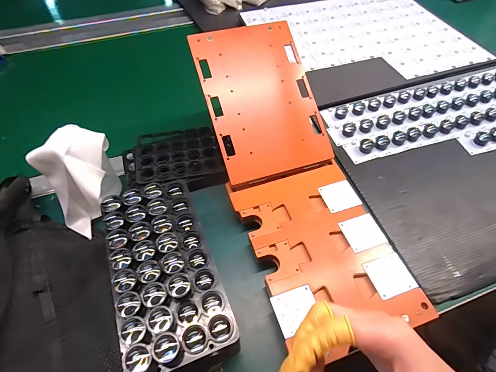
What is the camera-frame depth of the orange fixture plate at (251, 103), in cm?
45.3
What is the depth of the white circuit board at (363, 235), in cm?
39.5
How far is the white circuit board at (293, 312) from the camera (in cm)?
33.7
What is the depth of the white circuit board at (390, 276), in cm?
36.1
